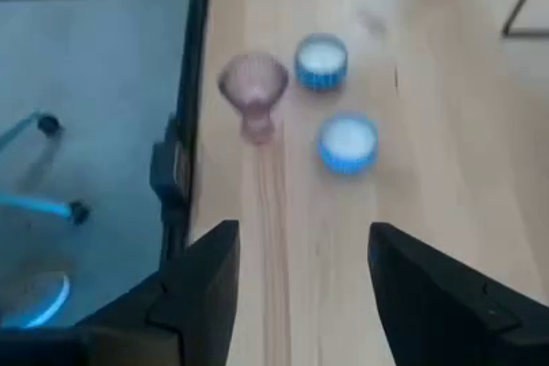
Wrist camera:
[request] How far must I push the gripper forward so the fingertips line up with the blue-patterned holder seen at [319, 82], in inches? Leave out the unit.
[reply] 16.1
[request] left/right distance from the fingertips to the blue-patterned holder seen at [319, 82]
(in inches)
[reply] 1.9 to the right
